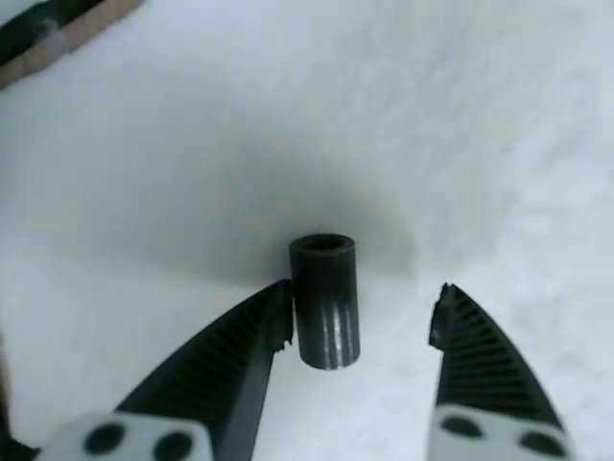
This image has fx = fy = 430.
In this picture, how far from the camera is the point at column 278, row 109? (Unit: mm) 119 mm
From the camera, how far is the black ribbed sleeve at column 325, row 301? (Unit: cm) 12 cm
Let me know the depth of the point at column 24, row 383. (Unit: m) 0.13 m
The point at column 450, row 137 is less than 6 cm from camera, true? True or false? false
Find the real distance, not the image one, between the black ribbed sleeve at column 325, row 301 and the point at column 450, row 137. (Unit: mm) 60 mm
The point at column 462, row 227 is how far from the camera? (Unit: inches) 5 in
